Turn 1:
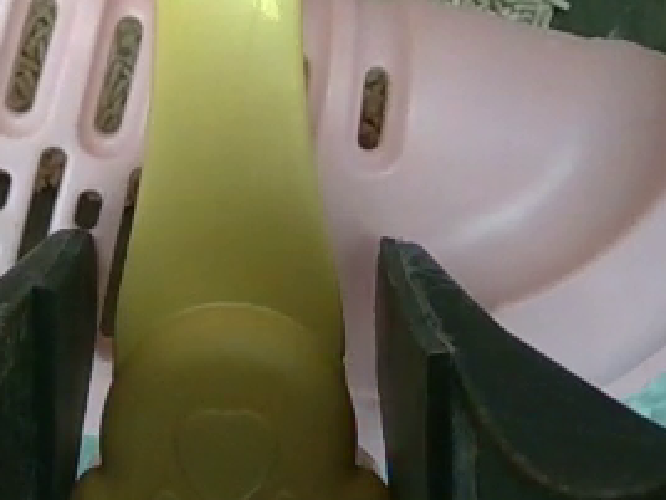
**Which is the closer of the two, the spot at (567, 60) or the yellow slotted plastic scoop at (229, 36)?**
the yellow slotted plastic scoop at (229, 36)

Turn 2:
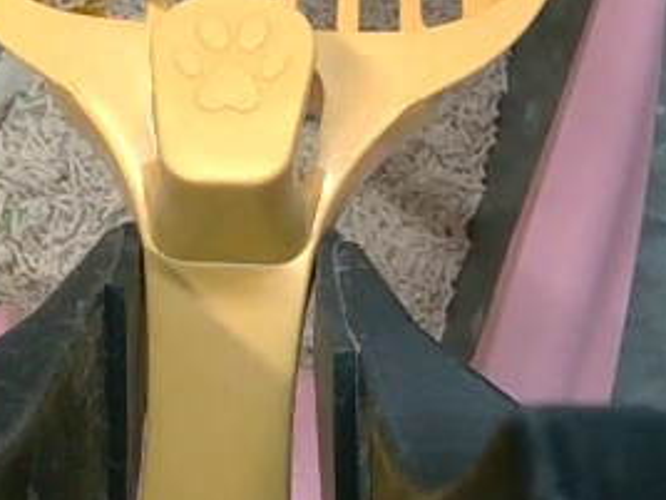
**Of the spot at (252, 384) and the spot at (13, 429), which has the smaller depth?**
the spot at (13, 429)

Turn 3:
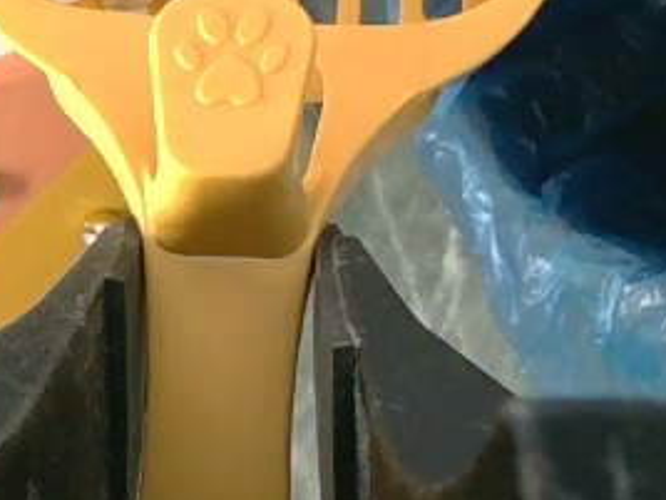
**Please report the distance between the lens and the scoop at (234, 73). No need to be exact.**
5 inches

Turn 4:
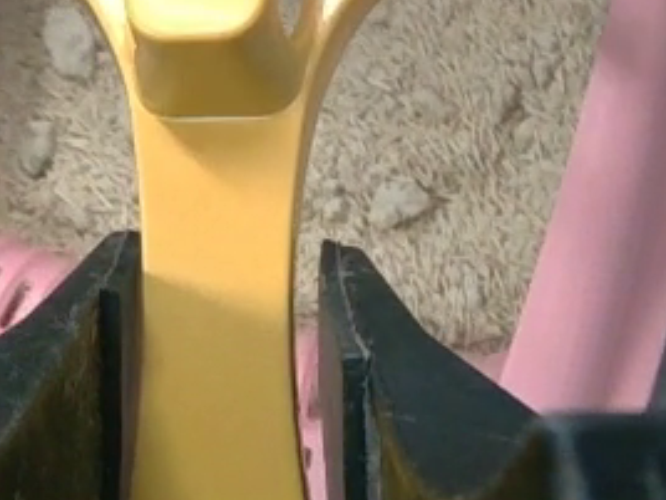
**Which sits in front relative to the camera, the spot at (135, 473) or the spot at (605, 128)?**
the spot at (135, 473)

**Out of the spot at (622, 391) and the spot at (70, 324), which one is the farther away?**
the spot at (622, 391)

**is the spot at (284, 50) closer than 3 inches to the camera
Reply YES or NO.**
NO

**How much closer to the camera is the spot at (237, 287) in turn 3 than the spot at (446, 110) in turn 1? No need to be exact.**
1 inch

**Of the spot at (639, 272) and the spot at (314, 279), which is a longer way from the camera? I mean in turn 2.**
the spot at (639, 272)

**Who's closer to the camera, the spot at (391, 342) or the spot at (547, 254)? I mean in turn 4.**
the spot at (391, 342)

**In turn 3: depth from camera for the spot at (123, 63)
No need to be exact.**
6 inches

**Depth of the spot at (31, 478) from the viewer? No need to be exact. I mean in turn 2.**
3 inches

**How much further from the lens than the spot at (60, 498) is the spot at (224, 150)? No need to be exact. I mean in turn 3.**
1 inch

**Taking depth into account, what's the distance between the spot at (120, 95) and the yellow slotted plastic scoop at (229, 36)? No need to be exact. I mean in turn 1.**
1 inch

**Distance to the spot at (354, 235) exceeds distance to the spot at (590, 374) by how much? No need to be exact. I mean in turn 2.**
2 inches

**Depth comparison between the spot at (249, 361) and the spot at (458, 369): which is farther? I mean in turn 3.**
the spot at (249, 361)

